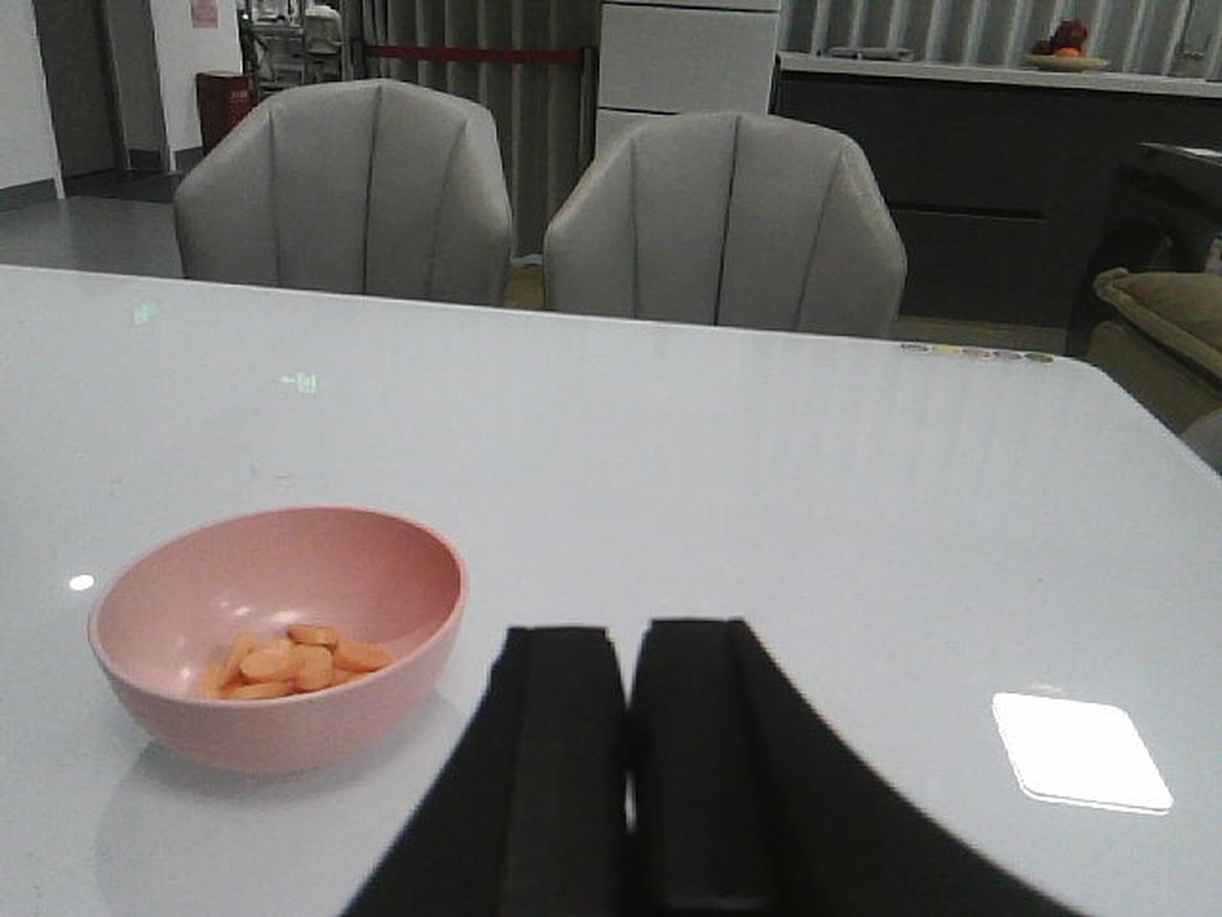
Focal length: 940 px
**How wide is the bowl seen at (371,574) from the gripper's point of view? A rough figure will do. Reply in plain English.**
For the bowl seen at (371,574), the width is 5 in.

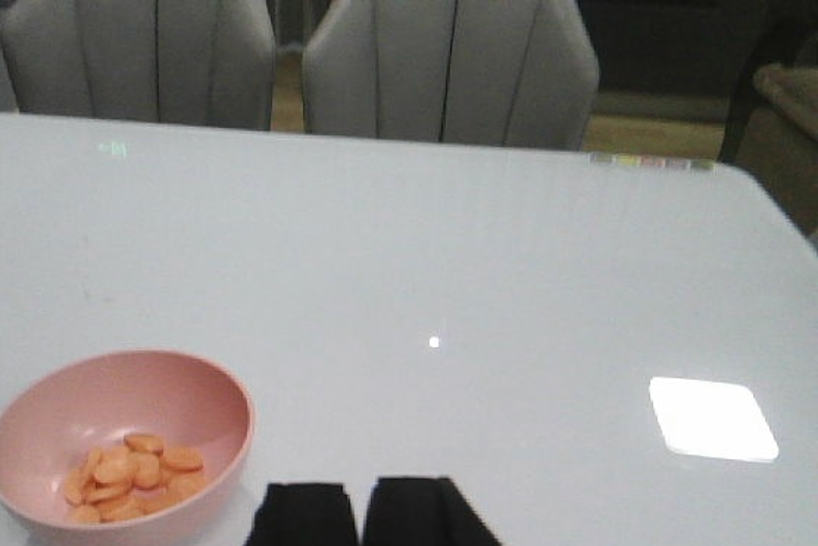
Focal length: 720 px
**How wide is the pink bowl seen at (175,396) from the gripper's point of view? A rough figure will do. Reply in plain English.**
For the pink bowl seen at (175,396), the width is 5 in.

